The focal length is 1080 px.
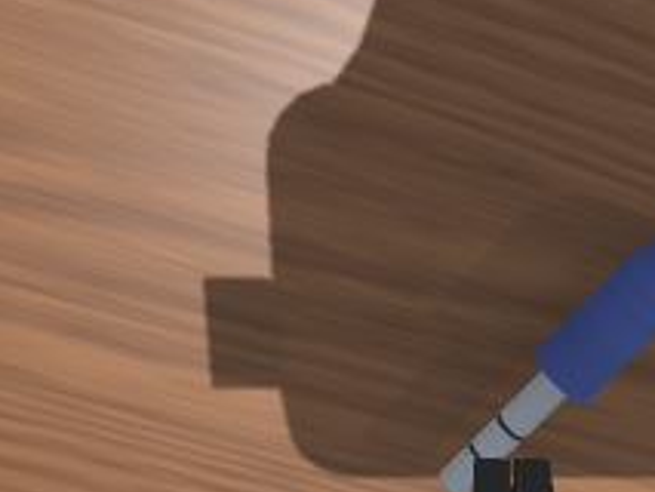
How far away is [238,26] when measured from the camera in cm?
17.3

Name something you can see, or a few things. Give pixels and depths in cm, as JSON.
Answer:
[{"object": "plug", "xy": [588, 349], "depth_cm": 17.5}]

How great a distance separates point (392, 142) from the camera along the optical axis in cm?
17.8

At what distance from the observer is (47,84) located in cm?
18.0

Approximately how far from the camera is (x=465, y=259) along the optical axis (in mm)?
184

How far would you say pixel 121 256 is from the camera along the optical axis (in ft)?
0.625

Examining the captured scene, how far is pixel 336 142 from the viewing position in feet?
0.587
